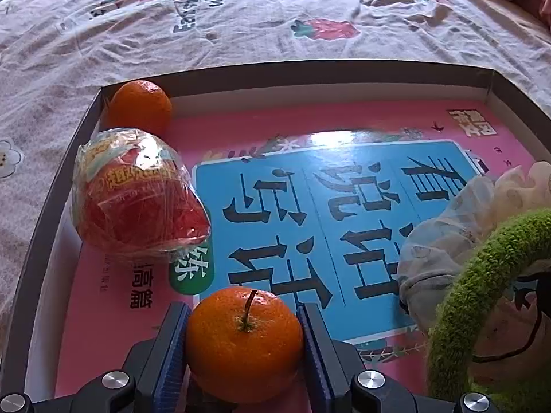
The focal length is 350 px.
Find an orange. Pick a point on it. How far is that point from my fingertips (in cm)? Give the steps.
Where the fingertips would meet: pixel (246, 313), depth ≈ 13.1 cm
Orange: pixel (244, 338), depth ≈ 9.4 cm
Forward = object depth - fingertip depth = 9.4 - 13.1 = -3.7 cm
Right of the fingertips ≈ 0.0 cm
Down from the fingertips ≈ -0.2 cm
Total distance = √(forward² + right² + down²) = √((-3.7)² + 0.0² + (-0.2)²) = 3.7 cm
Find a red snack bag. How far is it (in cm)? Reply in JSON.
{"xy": [136, 204], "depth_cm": 12.2}
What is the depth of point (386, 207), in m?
0.163
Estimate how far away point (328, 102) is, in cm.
22.5
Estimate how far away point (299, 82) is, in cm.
21.9
